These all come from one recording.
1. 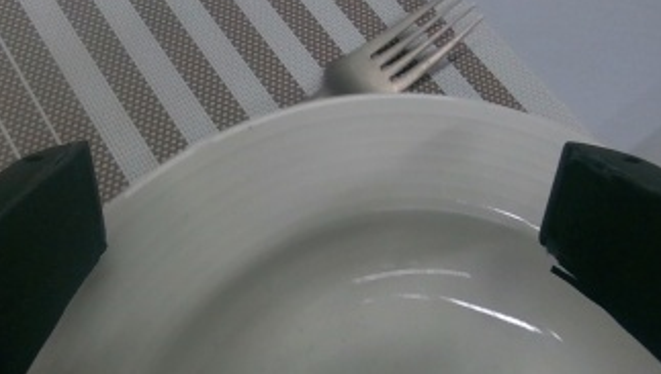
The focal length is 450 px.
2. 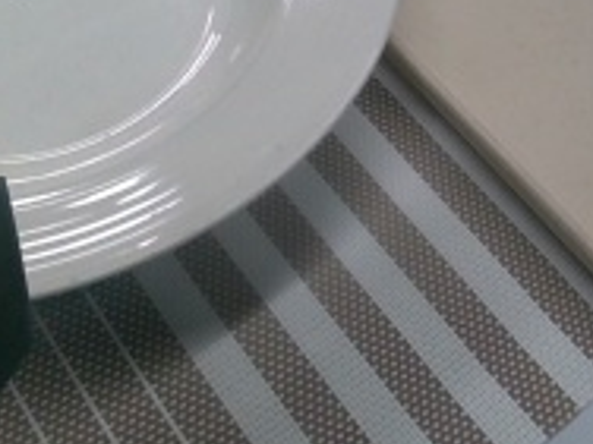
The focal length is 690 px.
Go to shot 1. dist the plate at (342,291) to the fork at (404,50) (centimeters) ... 9.7
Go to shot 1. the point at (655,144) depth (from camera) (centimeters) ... 17.9
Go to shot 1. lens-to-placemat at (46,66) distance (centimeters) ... 14.3
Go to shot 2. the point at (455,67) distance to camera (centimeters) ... 20.3
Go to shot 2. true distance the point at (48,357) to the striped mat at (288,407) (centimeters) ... 5.8
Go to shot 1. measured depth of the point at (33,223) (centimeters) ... 6.3
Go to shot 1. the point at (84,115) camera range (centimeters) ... 13.9
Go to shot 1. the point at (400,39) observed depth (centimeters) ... 17.4
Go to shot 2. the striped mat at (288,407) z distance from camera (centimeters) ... 15.9
